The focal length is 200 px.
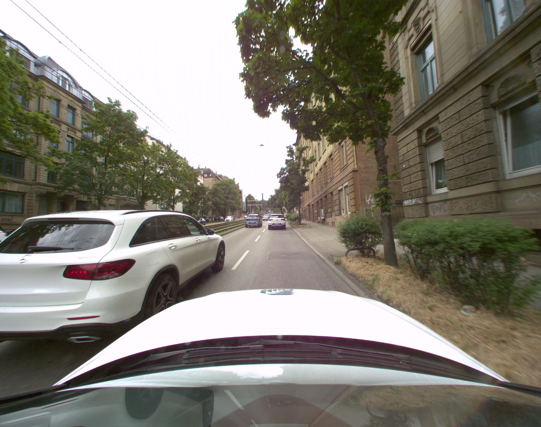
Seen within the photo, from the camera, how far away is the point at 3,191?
17427 millimetres

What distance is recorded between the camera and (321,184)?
23565 millimetres

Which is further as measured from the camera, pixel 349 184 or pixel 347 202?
pixel 347 202

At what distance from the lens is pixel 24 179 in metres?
19.0

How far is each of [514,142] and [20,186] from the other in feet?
105

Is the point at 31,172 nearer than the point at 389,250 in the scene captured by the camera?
No

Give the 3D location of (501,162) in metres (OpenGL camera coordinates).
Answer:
(5.52, 1.19, -4.92)

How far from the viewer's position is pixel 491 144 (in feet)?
16.4

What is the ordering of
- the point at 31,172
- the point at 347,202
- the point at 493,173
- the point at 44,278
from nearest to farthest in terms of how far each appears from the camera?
the point at 44,278
the point at 493,173
the point at 347,202
the point at 31,172

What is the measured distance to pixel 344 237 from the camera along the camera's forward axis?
584cm

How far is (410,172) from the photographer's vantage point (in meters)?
7.84

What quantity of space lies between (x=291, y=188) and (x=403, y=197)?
49.9ft

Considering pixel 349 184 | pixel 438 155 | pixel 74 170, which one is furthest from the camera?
pixel 74 170

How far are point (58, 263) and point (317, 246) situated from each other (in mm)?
8294

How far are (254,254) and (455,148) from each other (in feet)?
23.4

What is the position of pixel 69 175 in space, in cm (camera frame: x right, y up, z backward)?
(-2014, 357, -1990)

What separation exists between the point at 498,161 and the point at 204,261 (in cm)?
738

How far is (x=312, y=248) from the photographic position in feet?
27.9

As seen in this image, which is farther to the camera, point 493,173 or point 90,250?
point 493,173

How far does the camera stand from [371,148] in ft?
15.7

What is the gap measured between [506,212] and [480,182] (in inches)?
38.1

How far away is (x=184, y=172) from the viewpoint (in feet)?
88.0

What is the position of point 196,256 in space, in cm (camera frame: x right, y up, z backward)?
(-155, -87, -406)
